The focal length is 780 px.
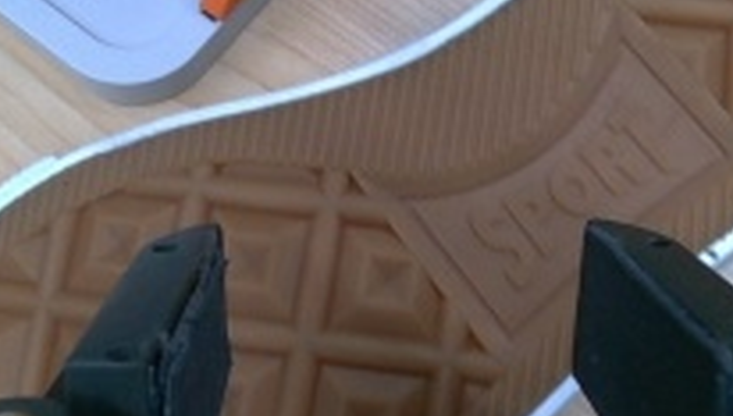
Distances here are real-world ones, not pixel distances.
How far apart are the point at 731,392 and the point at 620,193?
68mm

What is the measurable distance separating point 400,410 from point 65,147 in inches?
4.54

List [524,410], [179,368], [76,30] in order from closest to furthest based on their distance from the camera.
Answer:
[179,368], [524,410], [76,30]

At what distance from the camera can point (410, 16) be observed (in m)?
0.210

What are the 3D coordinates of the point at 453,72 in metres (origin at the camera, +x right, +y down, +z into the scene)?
(0.015, -0.024, 0.137)

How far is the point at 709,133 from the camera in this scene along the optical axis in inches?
5.28

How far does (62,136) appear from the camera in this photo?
19.3 centimetres

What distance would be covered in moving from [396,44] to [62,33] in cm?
8.5

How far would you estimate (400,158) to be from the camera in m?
0.135

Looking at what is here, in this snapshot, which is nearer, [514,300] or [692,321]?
[692,321]

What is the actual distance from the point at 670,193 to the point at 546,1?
0.131ft

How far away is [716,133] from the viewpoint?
0.134 metres

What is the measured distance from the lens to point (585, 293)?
0.097 metres

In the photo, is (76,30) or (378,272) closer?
(378,272)

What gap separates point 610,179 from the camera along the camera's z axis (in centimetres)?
13.4

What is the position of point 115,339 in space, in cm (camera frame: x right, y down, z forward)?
(-2.3, 1.2, 7.1)

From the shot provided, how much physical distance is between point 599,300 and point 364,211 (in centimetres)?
5.0

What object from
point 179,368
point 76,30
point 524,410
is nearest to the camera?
point 179,368

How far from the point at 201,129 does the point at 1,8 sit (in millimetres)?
86

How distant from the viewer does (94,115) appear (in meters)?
0.195

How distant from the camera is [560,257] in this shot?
0.429 ft

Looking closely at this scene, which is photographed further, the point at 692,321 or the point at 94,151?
the point at 94,151

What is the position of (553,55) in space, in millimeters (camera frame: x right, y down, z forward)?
(33, -27, 137)
